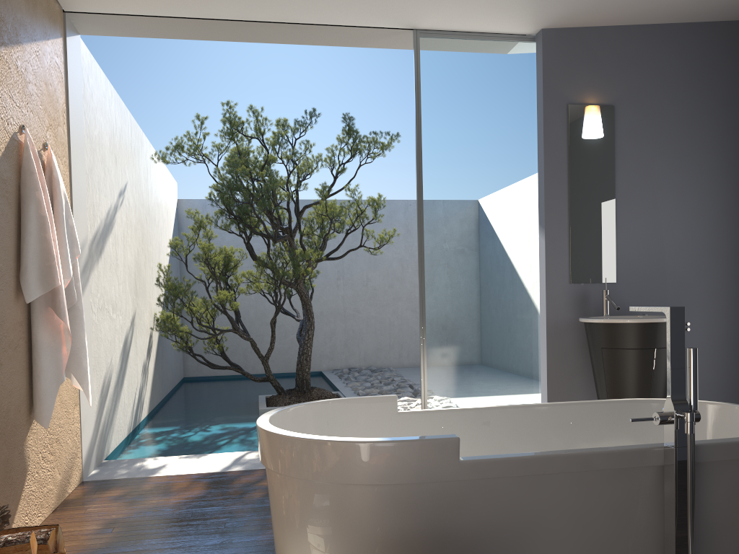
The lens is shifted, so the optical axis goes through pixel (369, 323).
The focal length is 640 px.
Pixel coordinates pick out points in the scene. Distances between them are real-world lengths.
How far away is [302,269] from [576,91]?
314cm

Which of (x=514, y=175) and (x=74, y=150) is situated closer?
(x=74, y=150)

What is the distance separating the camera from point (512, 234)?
461 cm

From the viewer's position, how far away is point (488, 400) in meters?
4.62

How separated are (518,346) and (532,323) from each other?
7.9 inches

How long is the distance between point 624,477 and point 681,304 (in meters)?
3.14

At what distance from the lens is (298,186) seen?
21.6ft

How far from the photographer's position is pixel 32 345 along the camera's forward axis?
3227 mm

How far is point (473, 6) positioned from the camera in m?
4.10

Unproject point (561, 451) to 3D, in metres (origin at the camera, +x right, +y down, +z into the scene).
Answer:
(0.60, 0.40, 2.00)

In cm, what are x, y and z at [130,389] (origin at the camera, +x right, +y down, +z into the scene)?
(-216, 60, 579)

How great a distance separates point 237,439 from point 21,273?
2786mm

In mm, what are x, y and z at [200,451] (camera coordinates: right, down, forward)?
(-1349, 1030, 5109)

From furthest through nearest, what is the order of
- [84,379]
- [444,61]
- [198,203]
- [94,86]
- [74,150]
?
1. [198,203]
2. [94,86]
3. [444,61]
4. [74,150]
5. [84,379]

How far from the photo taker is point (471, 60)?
14.8 feet

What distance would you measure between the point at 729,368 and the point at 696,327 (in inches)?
16.7

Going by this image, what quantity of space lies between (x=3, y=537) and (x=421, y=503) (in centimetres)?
134

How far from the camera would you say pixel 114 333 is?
5186mm

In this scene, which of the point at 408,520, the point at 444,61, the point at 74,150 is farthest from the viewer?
the point at 444,61

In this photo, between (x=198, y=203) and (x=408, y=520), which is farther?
(x=198, y=203)

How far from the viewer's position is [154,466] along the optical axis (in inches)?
177

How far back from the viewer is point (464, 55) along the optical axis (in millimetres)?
4505
